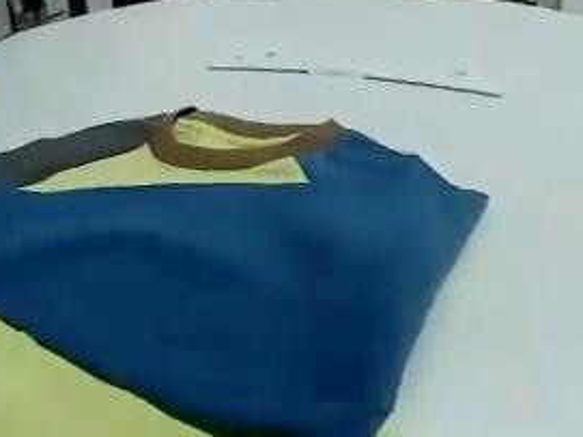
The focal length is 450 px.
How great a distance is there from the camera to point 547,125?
0.280m

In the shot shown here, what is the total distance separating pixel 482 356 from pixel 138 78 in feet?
1.480

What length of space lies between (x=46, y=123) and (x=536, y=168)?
1.401 feet

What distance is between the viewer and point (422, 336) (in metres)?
0.152

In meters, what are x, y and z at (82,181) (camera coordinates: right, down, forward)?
(-0.134, -0.025, 0.268)

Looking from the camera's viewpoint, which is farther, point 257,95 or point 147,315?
point 257,95

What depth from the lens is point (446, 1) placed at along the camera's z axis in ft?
2.388

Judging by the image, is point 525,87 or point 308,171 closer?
point 308,171

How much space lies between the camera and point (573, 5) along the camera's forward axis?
162.5 cm

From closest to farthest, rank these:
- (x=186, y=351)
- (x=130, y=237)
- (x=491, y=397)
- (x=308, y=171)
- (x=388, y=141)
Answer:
(x=491, y=397) → (x=186, y=351) → (x=130, y=237) → (x=308, y=171) → (x=388, y=141)

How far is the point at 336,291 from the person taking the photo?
160 mm

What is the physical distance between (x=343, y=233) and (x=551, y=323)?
0.297ft

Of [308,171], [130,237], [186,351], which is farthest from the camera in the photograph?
[308,171]

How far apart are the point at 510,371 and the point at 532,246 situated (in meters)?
0.072

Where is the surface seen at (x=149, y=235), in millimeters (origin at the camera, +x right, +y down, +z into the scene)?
(-65, 7, 201)

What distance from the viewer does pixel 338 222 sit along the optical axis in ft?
0.630

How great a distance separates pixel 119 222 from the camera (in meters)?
0.214

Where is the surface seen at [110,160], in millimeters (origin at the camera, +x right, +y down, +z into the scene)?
(-122, -40, 286)

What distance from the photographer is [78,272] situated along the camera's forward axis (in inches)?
7.53

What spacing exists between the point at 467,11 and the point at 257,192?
598 millimetres

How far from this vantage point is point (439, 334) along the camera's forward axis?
0.496 feet

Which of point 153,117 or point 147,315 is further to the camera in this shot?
point 153,117

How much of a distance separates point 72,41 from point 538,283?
0.949 meters
